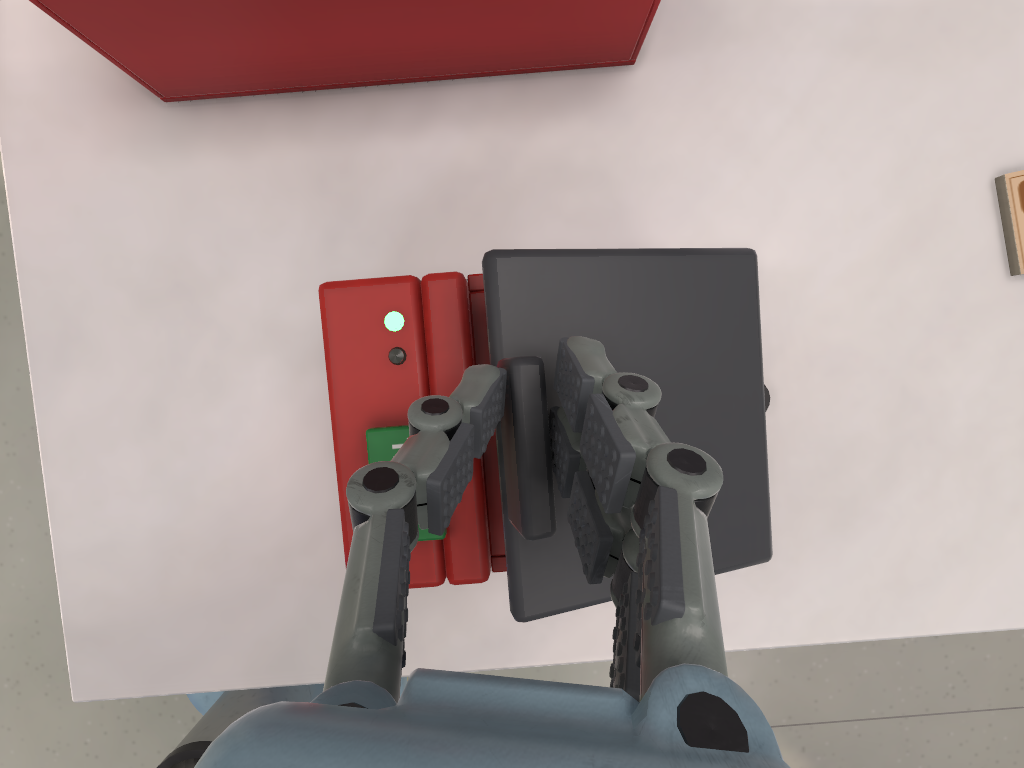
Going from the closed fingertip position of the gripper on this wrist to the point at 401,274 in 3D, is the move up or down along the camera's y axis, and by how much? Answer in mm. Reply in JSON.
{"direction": "up", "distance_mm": 78}

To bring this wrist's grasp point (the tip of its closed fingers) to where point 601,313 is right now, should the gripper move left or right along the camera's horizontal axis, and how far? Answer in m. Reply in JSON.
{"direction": "right", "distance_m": 0.029}

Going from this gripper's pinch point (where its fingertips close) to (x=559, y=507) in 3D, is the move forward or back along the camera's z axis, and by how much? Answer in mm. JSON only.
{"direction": "forward", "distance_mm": 24}

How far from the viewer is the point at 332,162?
28.9cm

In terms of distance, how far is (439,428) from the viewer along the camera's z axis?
0.388 ft

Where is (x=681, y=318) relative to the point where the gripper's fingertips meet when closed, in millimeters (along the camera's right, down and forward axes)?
(64, -34, 38)

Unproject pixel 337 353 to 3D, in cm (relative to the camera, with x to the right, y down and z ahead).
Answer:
(-7.6, -1.3, 19.5)

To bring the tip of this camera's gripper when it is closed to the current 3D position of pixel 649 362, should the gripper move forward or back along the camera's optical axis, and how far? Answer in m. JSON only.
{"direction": "forward", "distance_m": 0.034}

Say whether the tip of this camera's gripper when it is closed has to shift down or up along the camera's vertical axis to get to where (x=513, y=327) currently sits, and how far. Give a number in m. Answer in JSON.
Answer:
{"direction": "up", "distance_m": 0.027}

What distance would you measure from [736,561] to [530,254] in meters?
0.156

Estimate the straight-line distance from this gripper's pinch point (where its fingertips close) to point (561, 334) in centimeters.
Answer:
3.7

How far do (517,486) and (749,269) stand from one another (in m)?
0.137

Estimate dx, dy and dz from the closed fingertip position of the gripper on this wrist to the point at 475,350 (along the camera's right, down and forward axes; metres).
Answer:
(-0.022, -0.022, 0.062)

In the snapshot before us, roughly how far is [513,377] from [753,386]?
0.116 meters

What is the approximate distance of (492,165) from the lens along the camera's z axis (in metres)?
0.289

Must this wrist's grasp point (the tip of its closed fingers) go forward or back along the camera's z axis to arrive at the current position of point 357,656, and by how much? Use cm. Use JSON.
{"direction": "back", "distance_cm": 7.4}

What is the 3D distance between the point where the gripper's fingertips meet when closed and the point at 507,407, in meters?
0.008

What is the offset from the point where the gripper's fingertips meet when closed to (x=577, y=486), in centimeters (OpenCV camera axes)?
(1.3, 2.1, -2.2)

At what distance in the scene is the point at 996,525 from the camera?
0.301 meters

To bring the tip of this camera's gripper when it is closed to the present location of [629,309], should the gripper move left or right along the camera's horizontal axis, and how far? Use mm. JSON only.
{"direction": "right", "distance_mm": 41}
